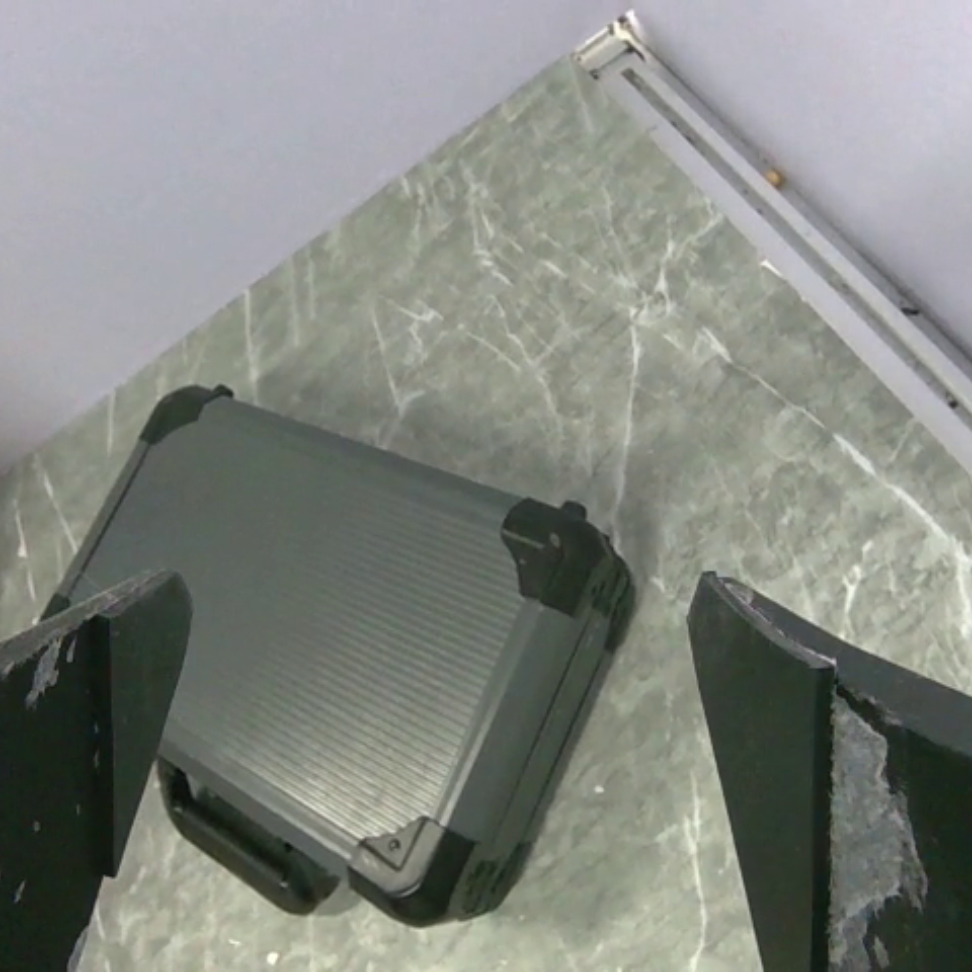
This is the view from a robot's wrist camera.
the case camera depth: 0.46 meters
the case left or right of hand: left
